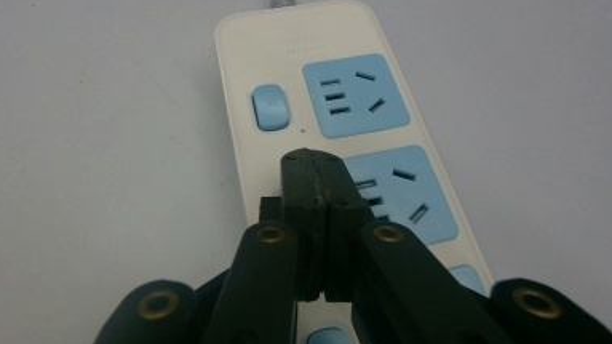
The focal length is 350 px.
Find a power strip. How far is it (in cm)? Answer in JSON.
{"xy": [259, 56], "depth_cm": 13.9}
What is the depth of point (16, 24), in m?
0.180
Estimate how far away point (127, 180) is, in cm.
14.6
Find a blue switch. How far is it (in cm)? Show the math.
Location: (270, 106)
Endpoints: (255, 110), (286, 105)
Size in pixels = sqrt((286 - 255)**2 + (110 - 105)**2) = 31 px
True size ~ 1.2 cm
Depth = focal length * true size / size in pixels = 350 * 1.2 / 31 = 13.5 cm
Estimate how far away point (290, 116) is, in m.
0.127
